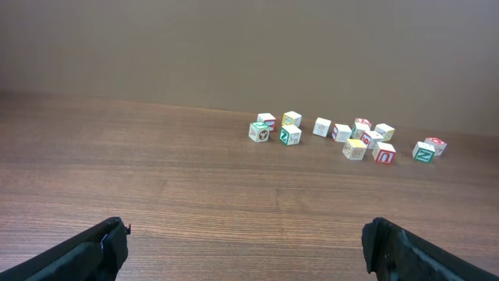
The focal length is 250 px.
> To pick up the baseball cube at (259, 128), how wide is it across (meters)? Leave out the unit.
0.040
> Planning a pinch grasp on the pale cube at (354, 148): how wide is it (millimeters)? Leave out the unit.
38
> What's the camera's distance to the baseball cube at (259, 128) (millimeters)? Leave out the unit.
492
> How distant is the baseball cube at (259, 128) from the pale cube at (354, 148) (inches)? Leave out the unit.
7.3
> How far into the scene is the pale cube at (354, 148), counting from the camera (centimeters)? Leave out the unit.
47.9
